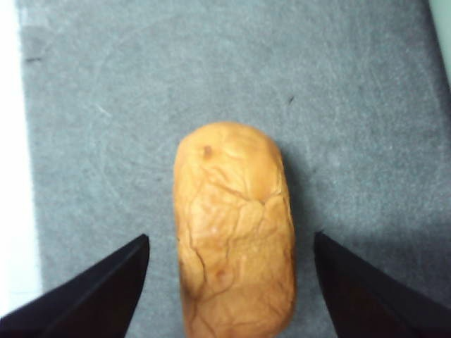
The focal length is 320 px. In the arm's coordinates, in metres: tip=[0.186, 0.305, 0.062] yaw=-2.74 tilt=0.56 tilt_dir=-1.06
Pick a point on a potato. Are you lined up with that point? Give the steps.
Potato: at (234, 222)
Going straight down, the gripper lands at: (233, 244)
Offset right in the picture ~ 0.000 m
Offset up in the picture ~ 0.009 m
Picture right, in the arm's axes = (cos(yaw), sin(yaw)) = (cos(-2.74), sin(-2.74)) = (-0.920, -0.391)
Picture up, in the arm's axes = (-sin(yaw), cos(yaw)) = (0.391, -0.920)
Move = offset right * picture right + offset up * picture up = 0.000 * (-0.920, -0.391) + 0.009 * (0.391, -0.920) = (0.004, -0.008) m
Target = tip + move = (0.186, 0.305) + (0.004, -0.008) = (0.190, 0.297) m
Distance to move = sqrt(0.004**2 + (-0.008)**2) = 0.009 m
Lined up (within 0.02 m)? 0.009 < 0.02, so yes
